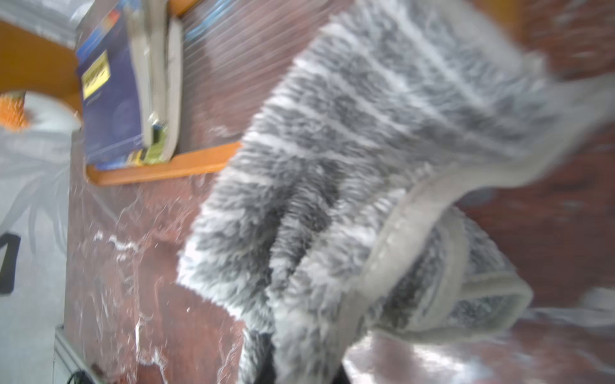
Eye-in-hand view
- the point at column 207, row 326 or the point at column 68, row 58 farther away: point at column 68, row 58
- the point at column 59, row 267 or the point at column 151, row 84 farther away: point at column 59, row 267
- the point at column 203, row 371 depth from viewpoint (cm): 23
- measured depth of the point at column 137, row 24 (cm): 21
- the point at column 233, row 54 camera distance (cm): 21
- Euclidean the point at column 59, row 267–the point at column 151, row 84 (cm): 65
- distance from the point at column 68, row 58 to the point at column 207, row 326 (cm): 40
